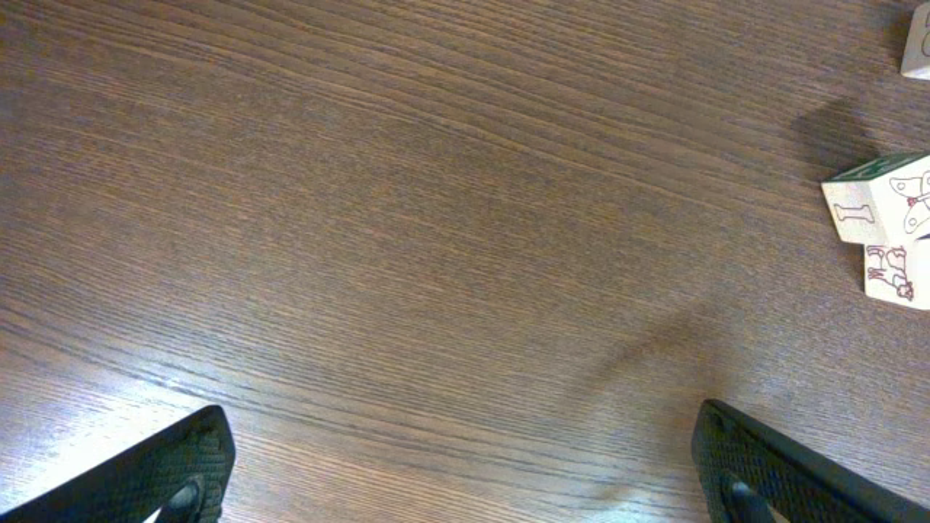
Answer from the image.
In the photo, the small wooden block at <876, 195> is found to the right of the gripper.
The forward offset of the small wooden block at <876, 195> from the gripper's fingertips along the gripper's axis is 117 millimeters.
